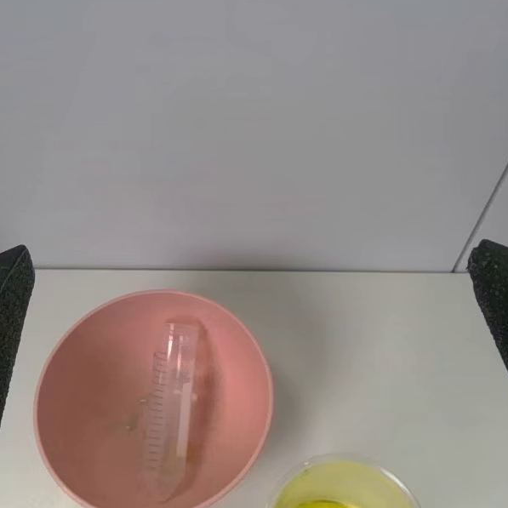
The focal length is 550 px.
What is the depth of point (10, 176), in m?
0.38
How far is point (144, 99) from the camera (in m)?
0.32
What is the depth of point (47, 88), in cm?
31.2
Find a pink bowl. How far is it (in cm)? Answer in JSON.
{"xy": [94, 382], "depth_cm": 39.2}
